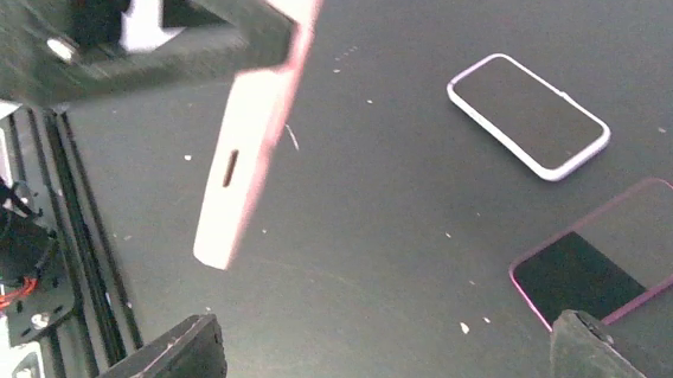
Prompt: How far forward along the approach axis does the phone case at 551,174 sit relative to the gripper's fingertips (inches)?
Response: Approx. 11.3 in

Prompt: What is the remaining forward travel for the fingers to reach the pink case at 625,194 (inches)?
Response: Approx. 10.3 in

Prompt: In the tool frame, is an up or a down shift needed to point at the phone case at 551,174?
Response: Down

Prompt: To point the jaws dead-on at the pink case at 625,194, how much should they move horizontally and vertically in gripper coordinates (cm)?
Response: 19.5 cm to the right, 10.5 cm down

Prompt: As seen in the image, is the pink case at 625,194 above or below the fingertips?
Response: Above

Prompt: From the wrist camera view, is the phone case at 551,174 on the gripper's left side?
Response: No

